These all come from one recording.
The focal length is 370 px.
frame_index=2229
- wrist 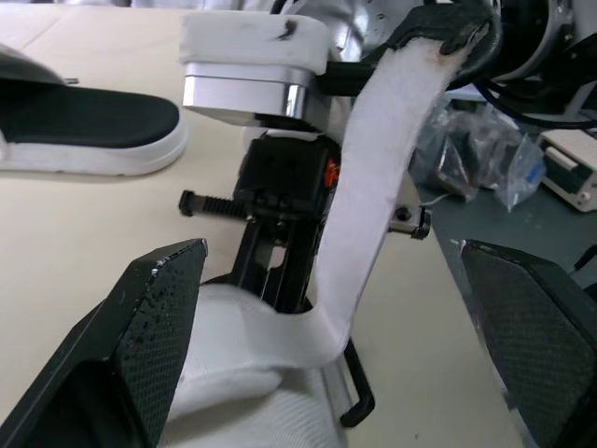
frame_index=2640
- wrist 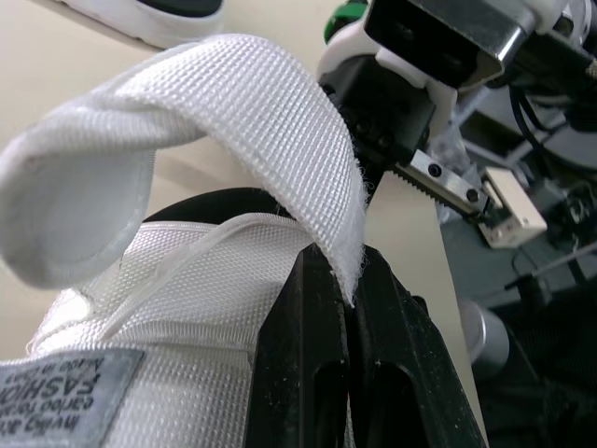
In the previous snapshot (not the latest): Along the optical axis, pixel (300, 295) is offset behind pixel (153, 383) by 8.6 cm.
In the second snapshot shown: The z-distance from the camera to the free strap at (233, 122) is 5.9 cm.
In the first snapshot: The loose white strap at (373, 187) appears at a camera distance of 9.8 cm.
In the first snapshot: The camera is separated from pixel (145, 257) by 7.7 cm.
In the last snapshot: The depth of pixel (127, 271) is 9.5 cm.
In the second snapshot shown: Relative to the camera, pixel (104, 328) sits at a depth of 8.0 cm.
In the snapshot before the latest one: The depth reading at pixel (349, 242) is 10.0 cm.
